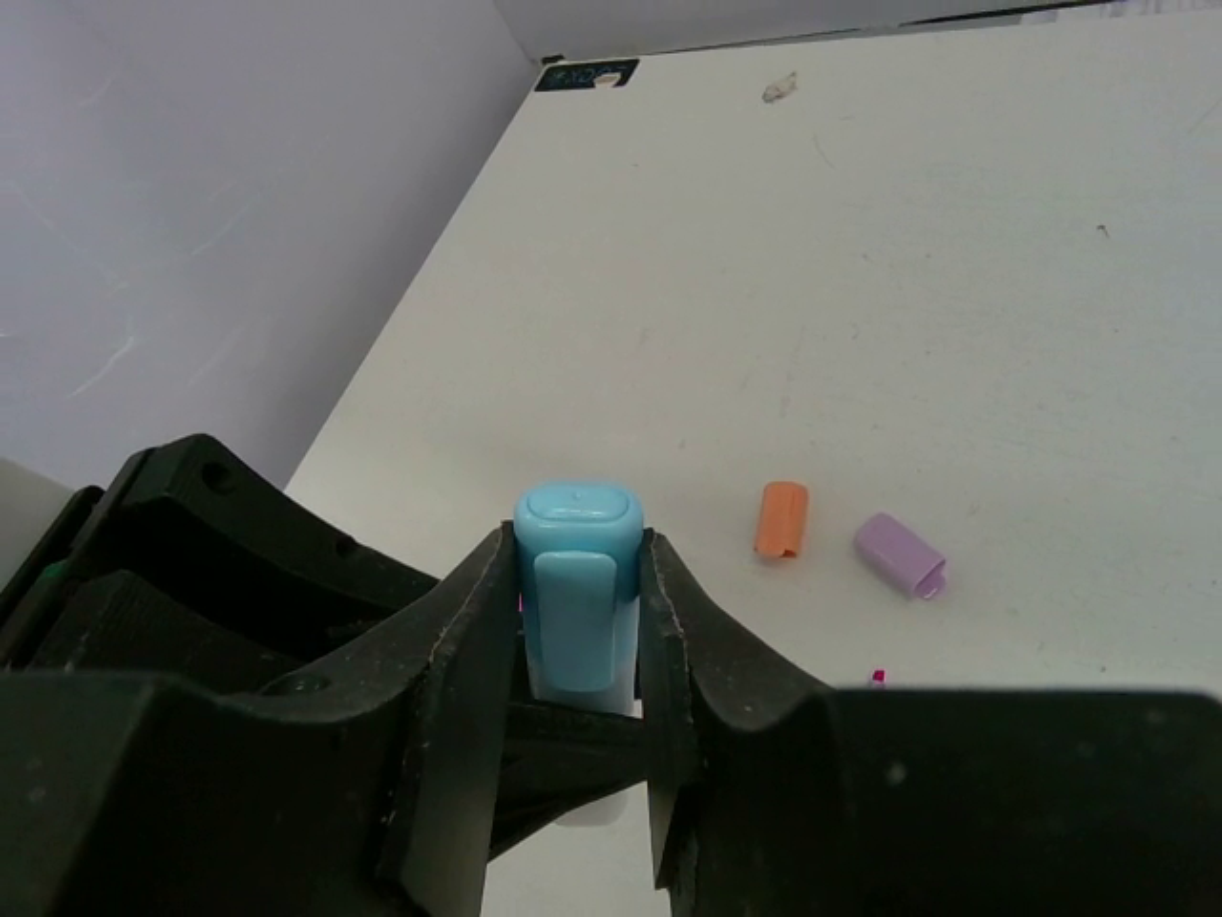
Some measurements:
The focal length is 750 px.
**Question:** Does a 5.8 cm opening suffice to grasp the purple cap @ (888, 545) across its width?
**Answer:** yes

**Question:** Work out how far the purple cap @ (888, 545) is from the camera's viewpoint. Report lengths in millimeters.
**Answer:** Roughly 362 mm.

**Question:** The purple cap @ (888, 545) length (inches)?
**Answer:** Somewhere around 1.9 in.

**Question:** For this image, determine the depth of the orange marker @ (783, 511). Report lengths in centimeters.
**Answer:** Its depth is about 39.5 cm.

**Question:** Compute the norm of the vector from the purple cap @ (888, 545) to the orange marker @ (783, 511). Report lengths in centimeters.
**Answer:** They're about 5.7 cm apart.

